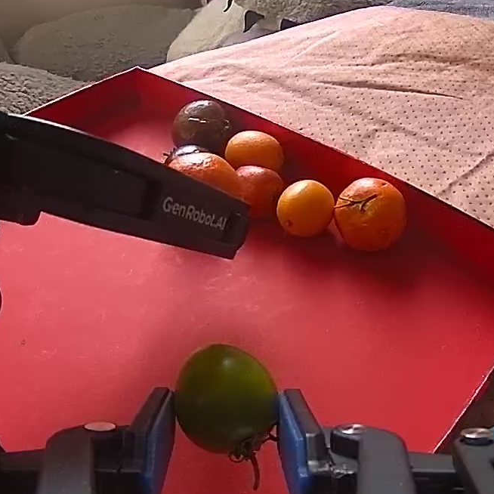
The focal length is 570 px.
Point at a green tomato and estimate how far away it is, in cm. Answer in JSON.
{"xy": [226, 398], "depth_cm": 13.4}
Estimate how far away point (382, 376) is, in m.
0.24
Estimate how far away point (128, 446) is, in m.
0.10
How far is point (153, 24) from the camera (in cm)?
110.9
